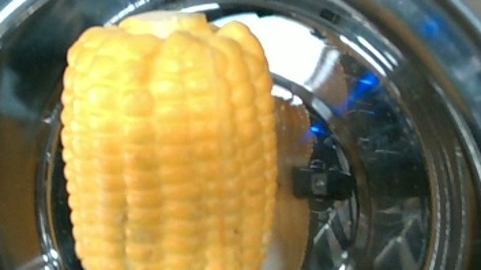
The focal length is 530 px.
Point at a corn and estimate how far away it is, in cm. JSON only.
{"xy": [168, 120], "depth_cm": 10.5}
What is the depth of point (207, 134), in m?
0.107
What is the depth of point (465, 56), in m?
0.152
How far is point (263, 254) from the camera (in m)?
0.122
